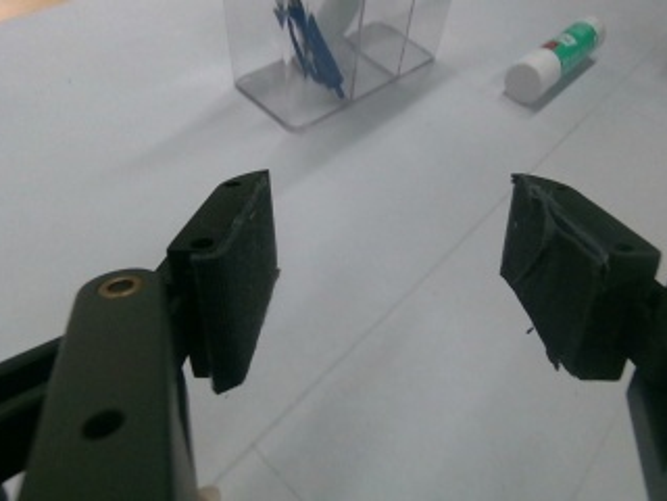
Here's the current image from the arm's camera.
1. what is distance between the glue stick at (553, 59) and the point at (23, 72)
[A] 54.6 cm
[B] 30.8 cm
B
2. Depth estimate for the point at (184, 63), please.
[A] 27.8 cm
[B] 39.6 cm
A
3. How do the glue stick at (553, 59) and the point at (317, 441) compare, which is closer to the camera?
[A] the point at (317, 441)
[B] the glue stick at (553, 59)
A
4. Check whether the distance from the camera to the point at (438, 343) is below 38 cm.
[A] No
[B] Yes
B
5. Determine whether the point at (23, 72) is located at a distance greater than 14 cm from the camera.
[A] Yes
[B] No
A
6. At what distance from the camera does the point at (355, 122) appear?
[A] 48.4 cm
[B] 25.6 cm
B
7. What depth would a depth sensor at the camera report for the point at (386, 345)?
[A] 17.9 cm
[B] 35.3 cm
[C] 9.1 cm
A
